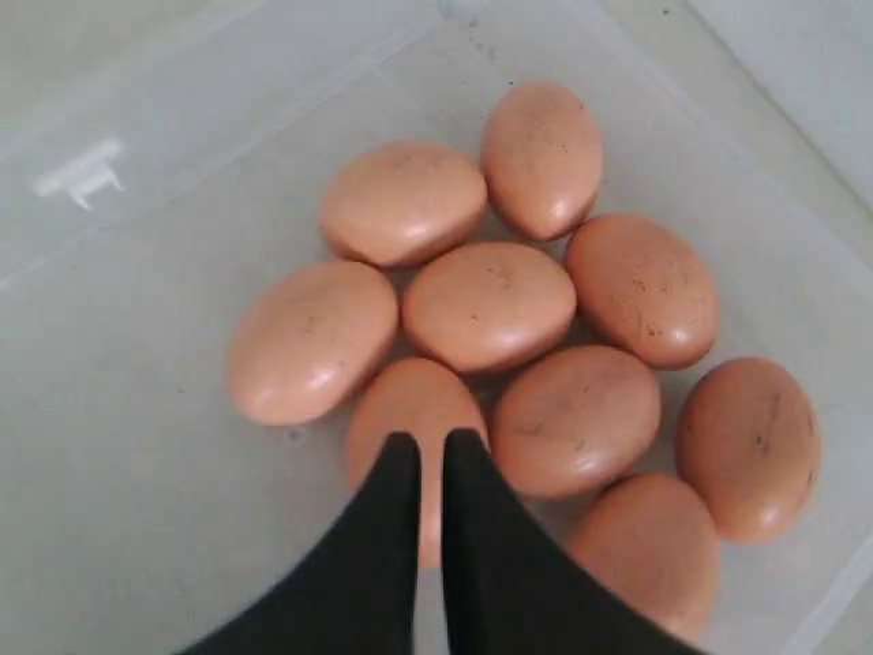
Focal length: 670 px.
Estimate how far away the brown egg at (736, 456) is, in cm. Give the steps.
True size ≈ 4.1 cm
Edges: (693, 486), (811, 407)
Apparent size = sqrt((811 - 693)^2 + (486 - 407)^2) = 142 px
Depth = focal length * true size / apparent size = 670 * 4.1 / 142 = 19.3 cm
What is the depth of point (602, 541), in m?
0.181
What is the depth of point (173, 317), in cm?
22.8
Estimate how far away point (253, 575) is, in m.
0.205
